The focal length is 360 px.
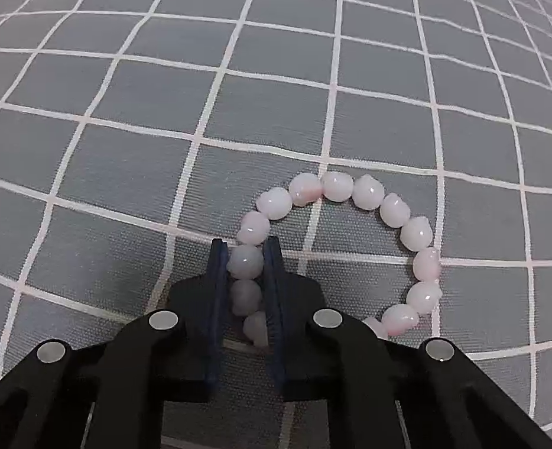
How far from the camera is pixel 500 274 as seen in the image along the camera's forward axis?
5.04 inches

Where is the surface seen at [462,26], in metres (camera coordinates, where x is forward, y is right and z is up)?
(0.183, 0.123, 0.118)

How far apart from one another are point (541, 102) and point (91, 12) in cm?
27.0

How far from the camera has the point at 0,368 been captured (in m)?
0.096

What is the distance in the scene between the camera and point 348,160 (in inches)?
5.48

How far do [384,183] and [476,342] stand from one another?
0.073 meters

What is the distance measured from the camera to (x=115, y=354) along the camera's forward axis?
0.067 metres

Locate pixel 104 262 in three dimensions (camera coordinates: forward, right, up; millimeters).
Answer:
(115, -58, -15)

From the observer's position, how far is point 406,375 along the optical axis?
72 mm

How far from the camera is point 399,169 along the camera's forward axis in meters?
0.140

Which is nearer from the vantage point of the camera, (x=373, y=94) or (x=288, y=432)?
(x=288, y=432)

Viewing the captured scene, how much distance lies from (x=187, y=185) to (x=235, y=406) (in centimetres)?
7.9

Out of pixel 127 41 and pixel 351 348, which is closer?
pixel 351 348

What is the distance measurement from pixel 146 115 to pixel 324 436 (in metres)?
0.137

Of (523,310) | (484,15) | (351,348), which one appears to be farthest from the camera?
(484,15)

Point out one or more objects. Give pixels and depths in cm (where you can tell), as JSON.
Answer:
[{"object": "white grid", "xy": [276, 26], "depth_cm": 16.3}, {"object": "pale pink round-bead bracelet", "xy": [388, 216]}]

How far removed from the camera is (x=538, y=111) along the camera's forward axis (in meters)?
0.164

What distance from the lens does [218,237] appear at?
0.123 m
